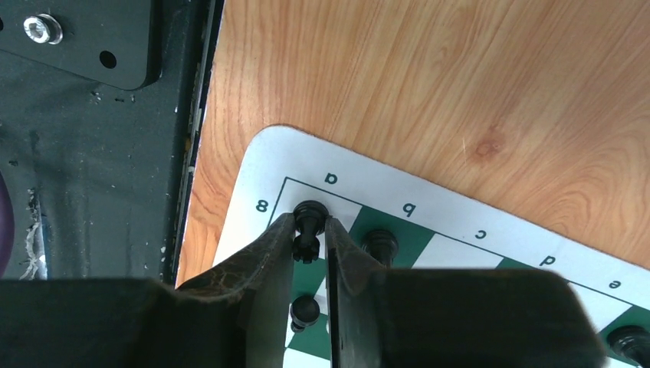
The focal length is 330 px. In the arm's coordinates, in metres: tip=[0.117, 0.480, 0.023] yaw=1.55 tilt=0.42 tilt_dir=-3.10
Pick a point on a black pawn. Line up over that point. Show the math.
Black pawn: at (310, 212)
Spot straight below the gripper: (308, 221)
Gap right in the picture ≈ 0.000 m
Gap up in the picture ≈ 0.004 m
Picture right, in the arm's axes = (cos(yaw), sin(yaw)) = (cos(1.55), sin(1.55)) = (0.021, 1.000)
Picture up, in the arm's axes = (-sin(yaw), cos(yaw)) = (-1.000, 0.021)
Move = gap right × picture right + gap up × picture up = 0.000 × (0.021, 1.000) + 0.004 × (-1.000, 0.021) = (-0.004, 0.000) m
Goal = tip + move = (0.117, 0.480) + (-0.004, 0.000) = (0.113, 0.480) m
Distance to move = √((-0.004)² + 0.000²) = 0.004 m
Lined up before moving (within 0.02 m)? 0.004 < 0.02, so yes
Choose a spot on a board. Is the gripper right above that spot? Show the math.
Board: at (454, 233)
Spot straight below the gripper: (308, 221)
Gap right in the picture ≈ 0.067 m
Gap up in the picture ≈ -0.008 m
Picture right, in the arm's axes = (cos(yaw), sin(yaw)) = (cos(1.55), sin(1.55)) = (0.021, 1.000)
Picture up, in the arm's axes = (-sin(yaw), cos(yaw)) = (-1.000, 0.021)
Move = gap right × picture right + gap up × picture up = 0.067 × (0.021, 1.000) + (-0.008) × (-1.000, 0.021) = (0.009, 0.067) m
Goal = tip + move = (0.117, 0.480) + (0.009, 0.067) = (0.126, 0.547) m
Distance to move = √(0.009² + 0.067²) = 0.068 m
Lined up (within 0.02 m)? 0.068 ≥ 0.02, so no
